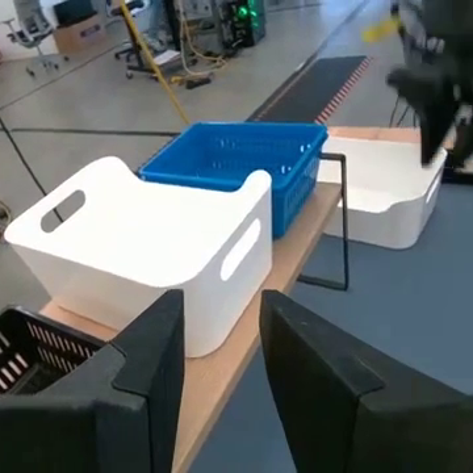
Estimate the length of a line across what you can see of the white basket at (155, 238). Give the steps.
Physical size ≈ 20.1 cm
Opposite edges: (13, 244), (270, 267)
Size in the image = √((270 − 13)² + (267 − 244)²) = 258 px
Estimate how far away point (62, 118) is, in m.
3.955
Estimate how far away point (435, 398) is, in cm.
5.6
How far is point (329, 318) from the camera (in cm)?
48.8
